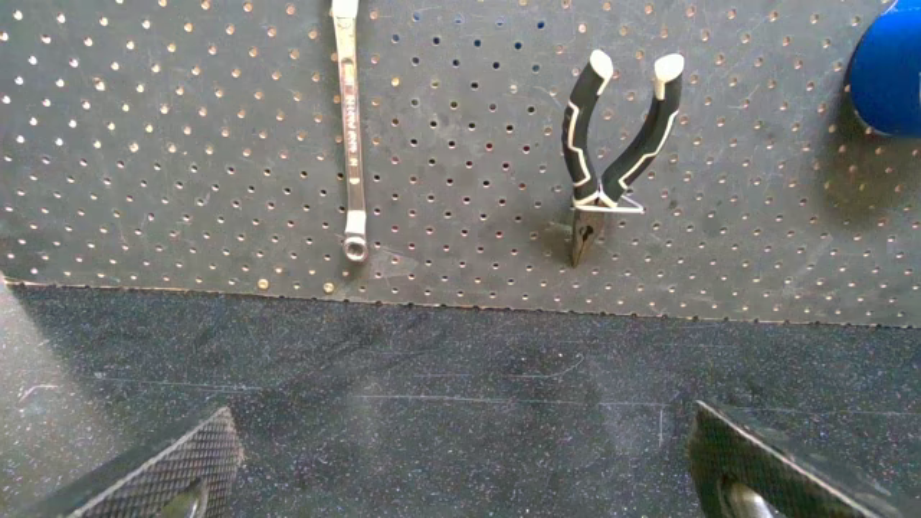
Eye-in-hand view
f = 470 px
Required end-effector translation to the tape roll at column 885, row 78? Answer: 9.9 inches right, then 1.9 inches up, then 9.8 inches forward
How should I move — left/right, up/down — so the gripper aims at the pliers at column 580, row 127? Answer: 2.4 inches right, then 1.0 inches up
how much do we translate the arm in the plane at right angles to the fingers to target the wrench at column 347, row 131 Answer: 3.4 inches left, then 0.4 inches up
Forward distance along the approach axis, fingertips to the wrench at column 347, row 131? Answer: 9.7 inches
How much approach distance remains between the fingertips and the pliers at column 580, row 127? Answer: 7.9 inches
